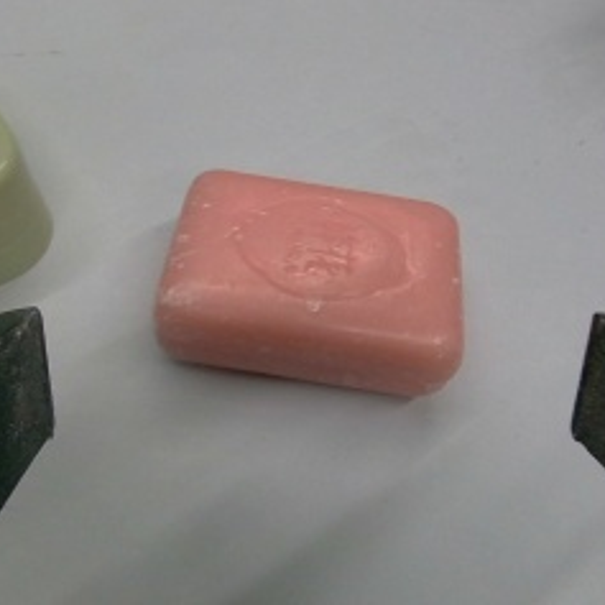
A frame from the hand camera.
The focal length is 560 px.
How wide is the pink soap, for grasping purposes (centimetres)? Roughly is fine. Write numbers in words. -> Seven centimetres
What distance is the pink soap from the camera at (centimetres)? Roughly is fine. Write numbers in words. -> Thirteen centimetres
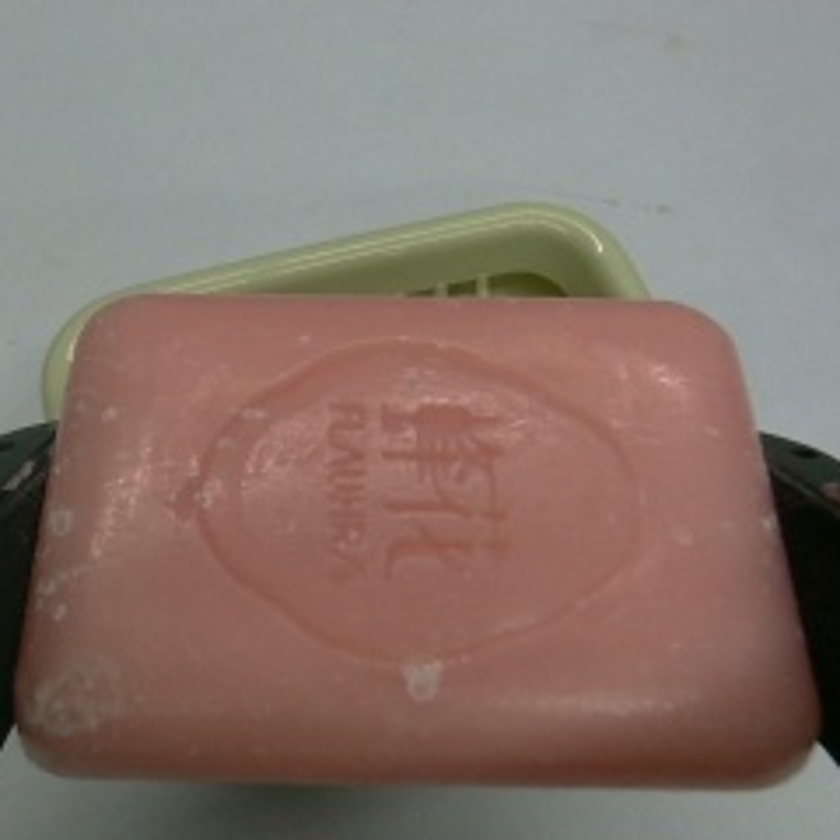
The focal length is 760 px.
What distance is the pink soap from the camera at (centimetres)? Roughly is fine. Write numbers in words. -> Six centimetres
